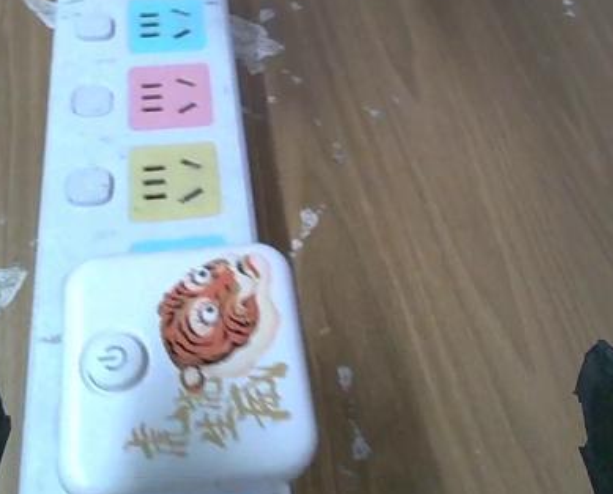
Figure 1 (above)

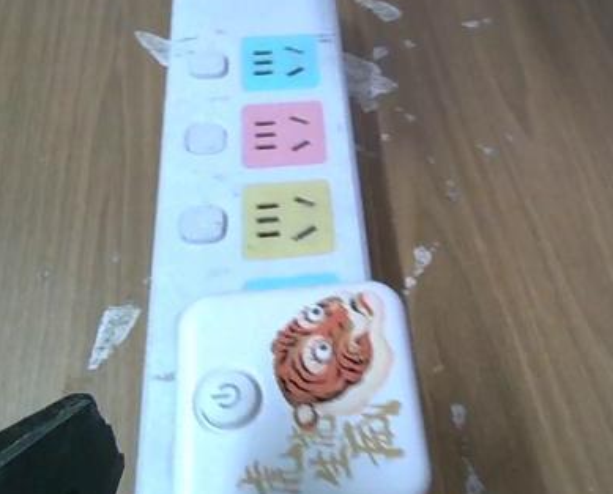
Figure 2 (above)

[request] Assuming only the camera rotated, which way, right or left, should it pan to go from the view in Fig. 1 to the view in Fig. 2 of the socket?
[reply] Left.
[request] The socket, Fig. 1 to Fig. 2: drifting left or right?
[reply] Right.
